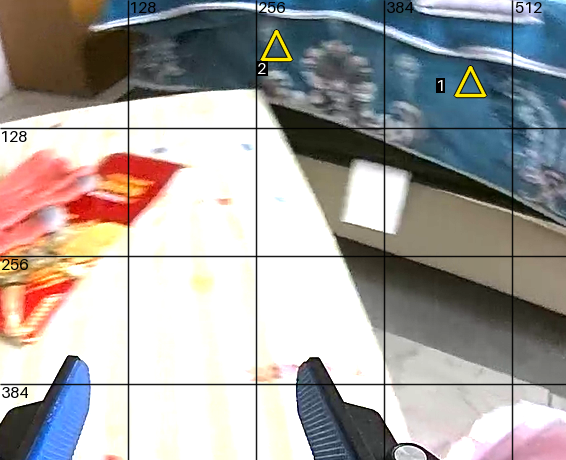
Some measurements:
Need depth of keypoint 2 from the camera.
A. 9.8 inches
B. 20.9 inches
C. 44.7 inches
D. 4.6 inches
B
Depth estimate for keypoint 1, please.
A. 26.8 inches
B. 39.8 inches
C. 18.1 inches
C
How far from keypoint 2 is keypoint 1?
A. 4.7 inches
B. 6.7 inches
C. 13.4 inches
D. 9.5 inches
D
